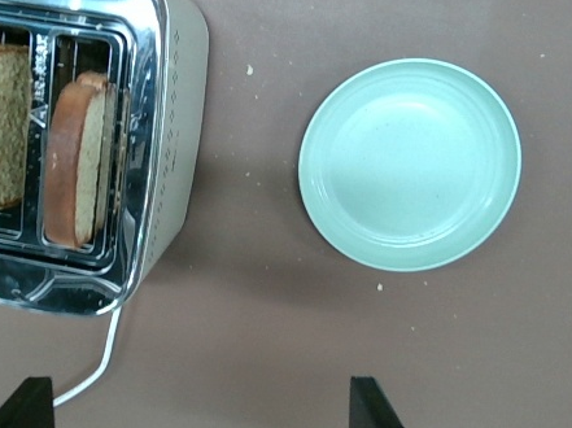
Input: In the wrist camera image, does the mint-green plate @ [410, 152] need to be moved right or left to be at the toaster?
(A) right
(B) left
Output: (B) left
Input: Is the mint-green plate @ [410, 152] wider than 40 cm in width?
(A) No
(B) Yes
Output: (A) No
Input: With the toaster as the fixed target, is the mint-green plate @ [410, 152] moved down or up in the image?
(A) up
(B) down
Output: (A) up
